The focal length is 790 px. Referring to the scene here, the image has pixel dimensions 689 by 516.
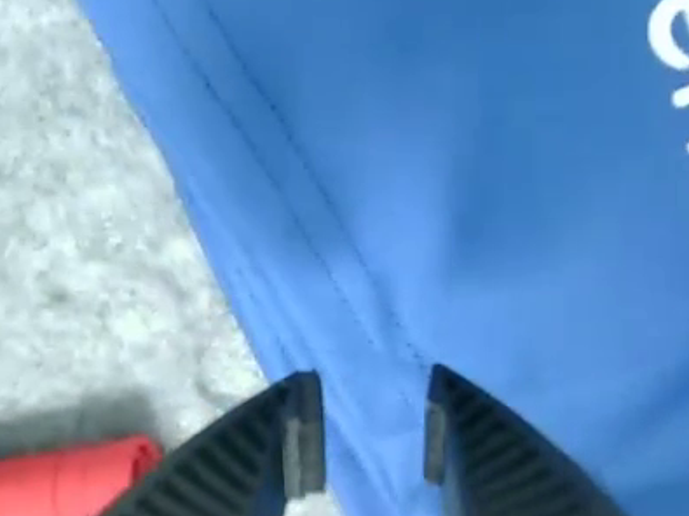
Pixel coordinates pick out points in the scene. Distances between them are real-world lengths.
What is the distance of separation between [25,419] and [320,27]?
10.2 cm

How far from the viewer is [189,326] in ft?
0.531

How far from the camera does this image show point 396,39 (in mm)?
133

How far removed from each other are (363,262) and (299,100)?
3.1 centimetres

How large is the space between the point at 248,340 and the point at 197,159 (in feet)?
0.125

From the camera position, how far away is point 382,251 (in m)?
0.145

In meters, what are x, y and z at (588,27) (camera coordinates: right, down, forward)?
(0.041, -0.039, 0.134)

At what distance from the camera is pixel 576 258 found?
0.486ft

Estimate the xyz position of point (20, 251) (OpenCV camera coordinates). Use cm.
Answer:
(-6.3, -0.1, 15.6)

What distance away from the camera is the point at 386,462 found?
6.18 inches

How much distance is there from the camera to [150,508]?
0.309 ft

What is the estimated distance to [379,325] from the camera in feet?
0.482

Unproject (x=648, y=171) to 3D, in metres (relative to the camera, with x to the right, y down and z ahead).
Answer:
(0.055, -0.016, 0.144)

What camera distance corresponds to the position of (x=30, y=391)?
6.49 inches

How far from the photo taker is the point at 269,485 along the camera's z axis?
10.6cm

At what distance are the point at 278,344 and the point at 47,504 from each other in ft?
0.161

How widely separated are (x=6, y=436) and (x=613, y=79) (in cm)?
13.9

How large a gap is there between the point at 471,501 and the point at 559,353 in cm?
6.2
